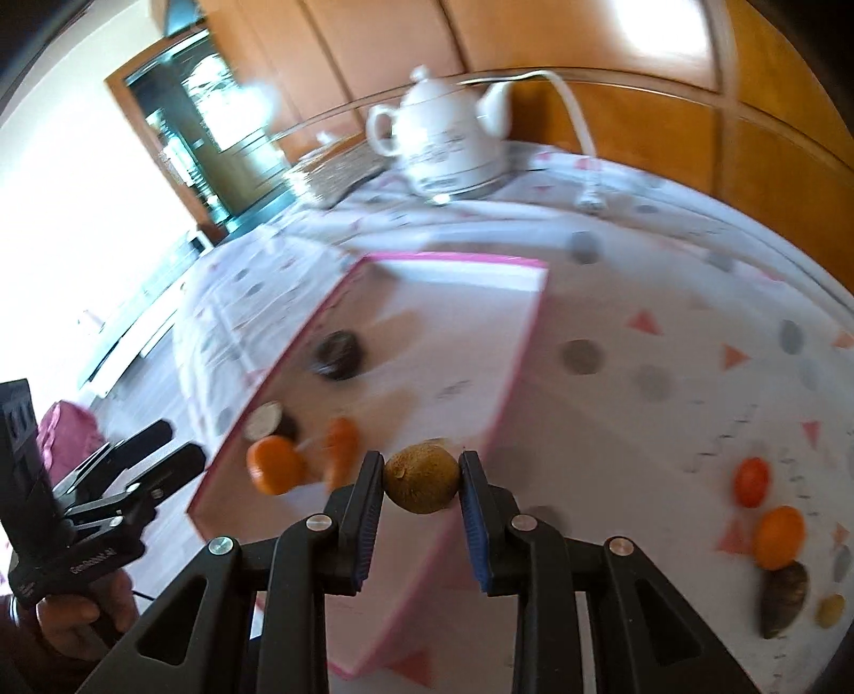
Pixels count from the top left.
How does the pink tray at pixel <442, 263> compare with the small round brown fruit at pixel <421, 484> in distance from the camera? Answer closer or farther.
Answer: Farther
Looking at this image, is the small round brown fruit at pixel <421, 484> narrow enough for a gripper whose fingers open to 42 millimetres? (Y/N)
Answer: Y
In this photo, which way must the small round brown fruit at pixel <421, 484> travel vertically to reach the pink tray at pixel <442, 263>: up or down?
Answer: Up
